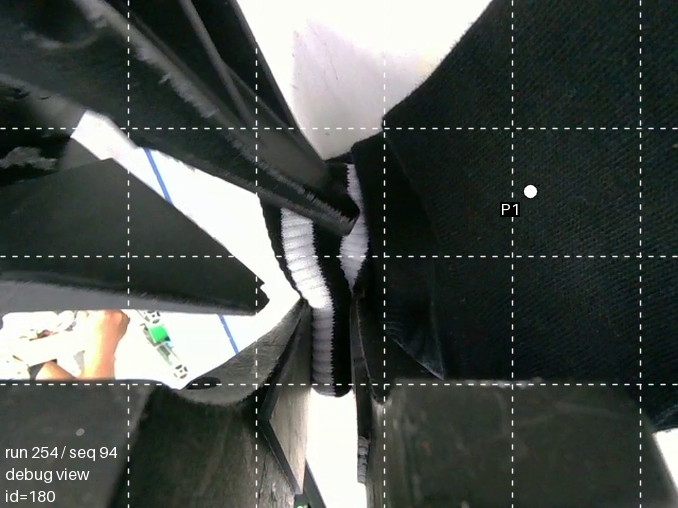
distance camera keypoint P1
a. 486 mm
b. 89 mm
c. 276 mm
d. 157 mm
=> b. 89 mm
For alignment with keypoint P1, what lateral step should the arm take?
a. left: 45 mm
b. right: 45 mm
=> b. right: 45 mm
